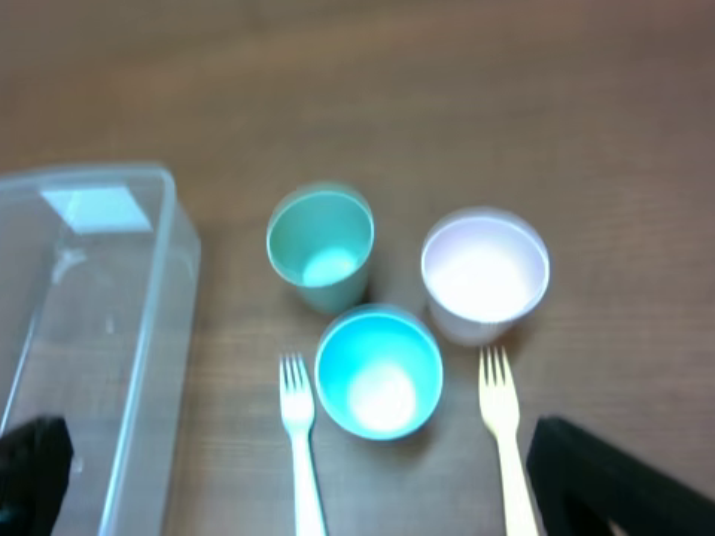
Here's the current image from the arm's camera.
Relative to the gripper, the light-blue bowl at (377, 355) is on the right.
Projected onto the approach axis, the distance from the fingertips to the teal cup at (321, 230) comes to 0.296 m.
Compared with the jaws, the teal cup at (321, 230) is off to the right.
